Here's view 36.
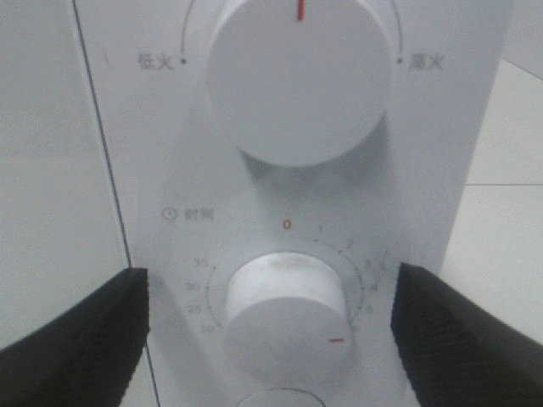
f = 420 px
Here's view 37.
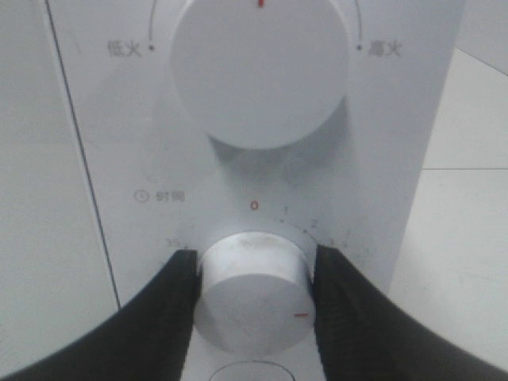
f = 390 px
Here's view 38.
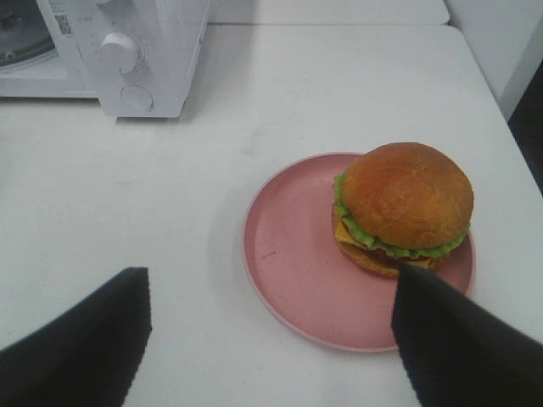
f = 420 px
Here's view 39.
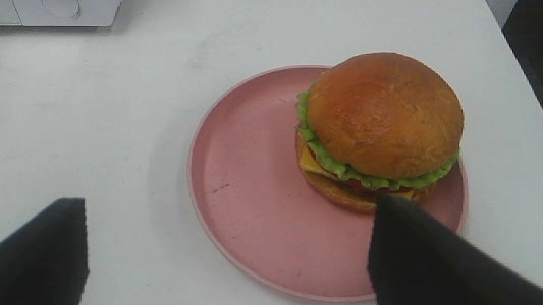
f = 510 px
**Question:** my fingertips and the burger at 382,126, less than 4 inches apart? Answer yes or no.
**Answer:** no

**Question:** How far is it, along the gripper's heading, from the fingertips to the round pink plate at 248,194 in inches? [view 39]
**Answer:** Roughly 9.7 inches.

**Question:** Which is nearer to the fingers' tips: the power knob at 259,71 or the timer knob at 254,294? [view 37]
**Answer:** My pick is the timer knob.

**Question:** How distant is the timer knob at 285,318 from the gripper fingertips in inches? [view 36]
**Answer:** Something like 0.3 inches.

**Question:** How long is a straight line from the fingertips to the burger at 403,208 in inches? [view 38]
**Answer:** 9.0 inches.

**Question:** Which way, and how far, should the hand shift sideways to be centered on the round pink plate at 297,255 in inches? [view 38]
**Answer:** Should be 1.2 inches to the right.

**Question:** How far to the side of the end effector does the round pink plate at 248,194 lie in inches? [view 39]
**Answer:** 0.8 inches to the right, more or less.

